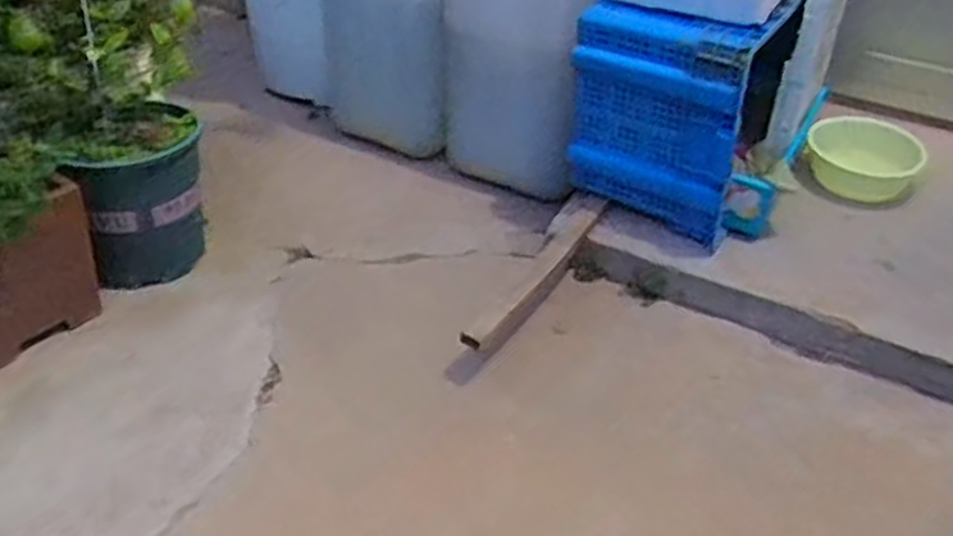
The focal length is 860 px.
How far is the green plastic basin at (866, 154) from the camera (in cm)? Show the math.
Edges: (805, 155), (928, 155)
Real size ≈ 24.0 cm
Size in pixels = 928 − 805 = 123 px
Depth = focal length × real size ÷ size in pixels = 860 × 24.0 ÷ 123 = 167.8 cm
